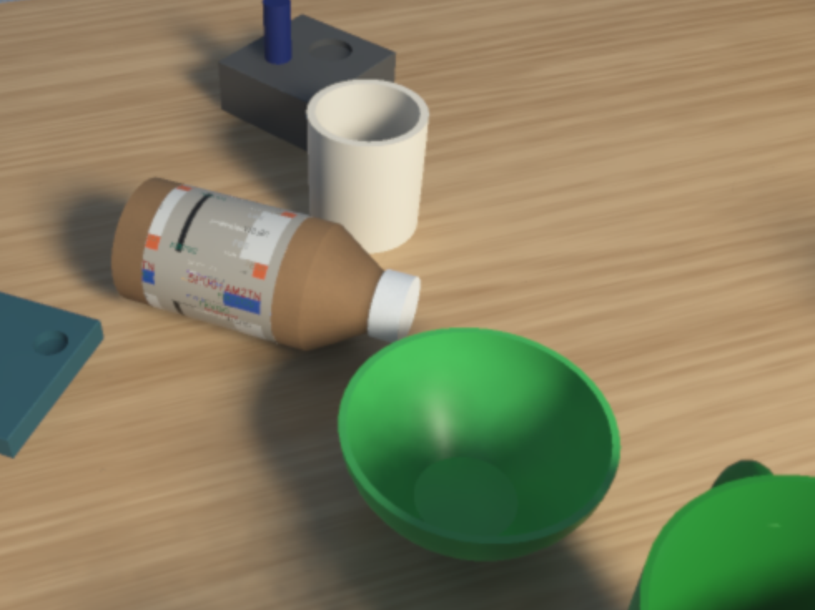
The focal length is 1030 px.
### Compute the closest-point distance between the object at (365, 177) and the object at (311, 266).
2.9 cm

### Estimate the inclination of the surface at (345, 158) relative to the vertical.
1 degree

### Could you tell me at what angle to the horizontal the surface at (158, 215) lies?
22 degrees

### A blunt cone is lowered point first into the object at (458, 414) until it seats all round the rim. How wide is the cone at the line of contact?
9.5 cm

